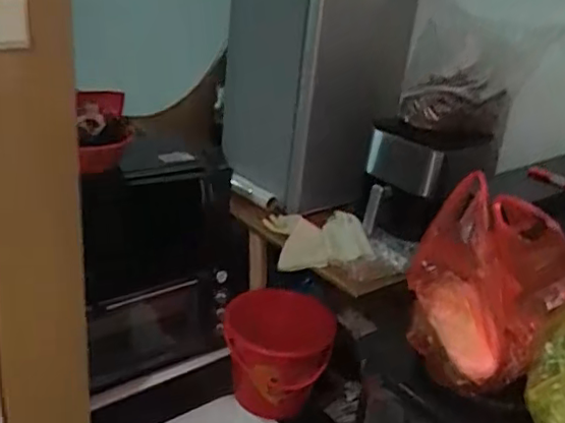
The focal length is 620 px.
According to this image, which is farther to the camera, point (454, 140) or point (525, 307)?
point (454, 140)

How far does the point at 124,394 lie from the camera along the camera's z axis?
1.637 metres

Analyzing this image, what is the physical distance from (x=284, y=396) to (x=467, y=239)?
0.812m

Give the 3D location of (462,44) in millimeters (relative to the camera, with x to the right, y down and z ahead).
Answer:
(404, -376, 1415)

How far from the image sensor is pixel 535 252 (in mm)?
982

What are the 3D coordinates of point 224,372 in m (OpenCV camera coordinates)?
(-0.166, 0.459, 1.768)

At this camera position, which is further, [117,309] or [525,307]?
[117,309]

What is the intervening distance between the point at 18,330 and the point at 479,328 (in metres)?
1.559

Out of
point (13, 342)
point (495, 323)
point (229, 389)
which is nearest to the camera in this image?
point (495, 323)

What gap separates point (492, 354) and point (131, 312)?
0.971 meters

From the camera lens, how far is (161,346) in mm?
1680

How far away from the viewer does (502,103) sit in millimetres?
1518

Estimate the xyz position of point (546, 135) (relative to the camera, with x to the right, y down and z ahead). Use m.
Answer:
(0.652, -0.188, 1.569)

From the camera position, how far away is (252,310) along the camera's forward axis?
1.734 metres

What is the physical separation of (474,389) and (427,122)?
28.37 inches

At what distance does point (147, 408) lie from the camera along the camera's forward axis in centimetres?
165.8

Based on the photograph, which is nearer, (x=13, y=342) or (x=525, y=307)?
(x=525, y=307)

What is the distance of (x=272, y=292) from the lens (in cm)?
172.9

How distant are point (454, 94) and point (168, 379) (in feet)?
3.473

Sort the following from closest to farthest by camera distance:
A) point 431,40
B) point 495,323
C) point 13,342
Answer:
point 495,323
point 431,40
point 13,342

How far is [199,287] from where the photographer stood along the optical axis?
169.1 centimetres

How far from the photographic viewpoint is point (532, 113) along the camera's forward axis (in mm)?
1529

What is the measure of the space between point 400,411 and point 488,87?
0.782 m
